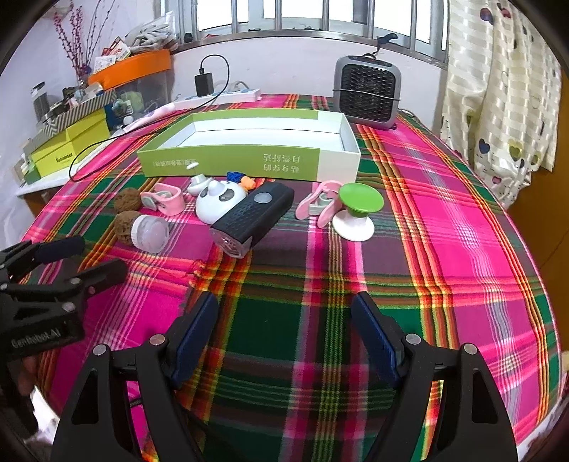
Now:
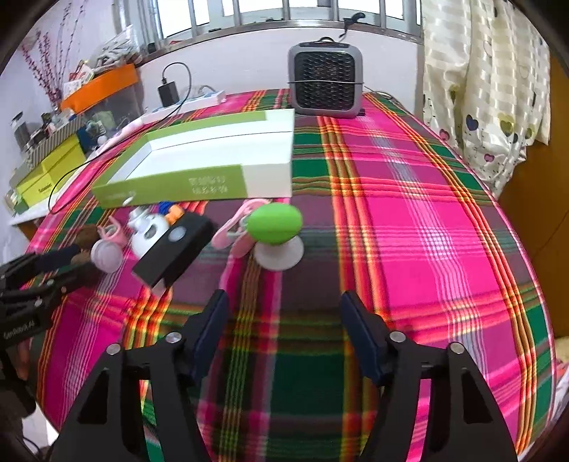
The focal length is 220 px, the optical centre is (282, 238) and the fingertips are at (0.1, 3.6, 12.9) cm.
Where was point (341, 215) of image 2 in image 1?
[395, 205]
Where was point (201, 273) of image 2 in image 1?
[283, 238]
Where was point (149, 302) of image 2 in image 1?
[223, 265]
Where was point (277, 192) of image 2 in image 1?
[345, 178]
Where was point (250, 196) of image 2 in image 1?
[317, 179]
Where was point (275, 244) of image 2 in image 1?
[356, 218]
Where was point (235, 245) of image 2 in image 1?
[317, 216]
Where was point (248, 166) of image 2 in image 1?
[324, 150]
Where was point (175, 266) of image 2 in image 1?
[262, 228]
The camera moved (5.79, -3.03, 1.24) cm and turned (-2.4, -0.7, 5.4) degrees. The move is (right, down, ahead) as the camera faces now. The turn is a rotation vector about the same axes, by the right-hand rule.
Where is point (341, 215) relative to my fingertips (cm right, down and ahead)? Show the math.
Same point in image 1: (395, 205)
Lens distortion: too large to triangulate
Depth by eye: about 16.8 cm
Right of the camera = (x - centre x) * depth / focal length = (341 - 282) * 16.8 / 220 = 4.5 cm
Down from the camera = (y - centre y) * depth / focal length = (215 - 238) * 16.8 / 220 = -1.8 cm
From the fingertips = (right, down, depth) - fingertips = (4.5, -1.8, 16.8) - (0.1, 3.6, 12.9) = (4.4, -5.4, 3.9) cm
Between the fingers? no
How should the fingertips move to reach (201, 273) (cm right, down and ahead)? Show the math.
Same point in image 1: (283, 238)
Lens distortion: small
Corrected for the turn = (283, 238) rotated by (2.4, 0.7, -5.4) degrees = (285, 229)
Parallax in x = 285 - 201 = 84 px
Pixels from centre = 285 - 282 = 3 px
Depth = (focal length * move right - pixels from centre * move ahead) / parallax = (220 * 5.79 - 3 * 1.24) / 84 = (1273.8 - 3.72) / 84 = 1270.08 / 84 = 15.1 cm
Right of the camera: about -5.9 cm
Down from the camera: about 2.5 cm
From the fingertips = (right, down, depth) - fingertips = (-5.9, 2.5, 15.1) - (0.1, 3.6, 12.9) = (-6.0, -1.1, 2.2) cm
Between the fingers? no
